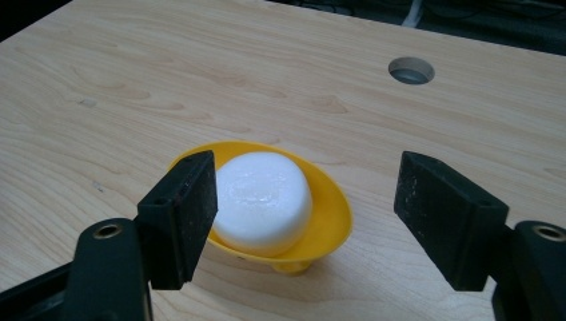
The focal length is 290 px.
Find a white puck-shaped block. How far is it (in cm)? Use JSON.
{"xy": [262, 185], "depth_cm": 17.8}
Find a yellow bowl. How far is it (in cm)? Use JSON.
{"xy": [329, 229], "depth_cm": 17.9}
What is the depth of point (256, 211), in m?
0.168
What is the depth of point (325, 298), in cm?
19.6
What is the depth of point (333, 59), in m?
0.347
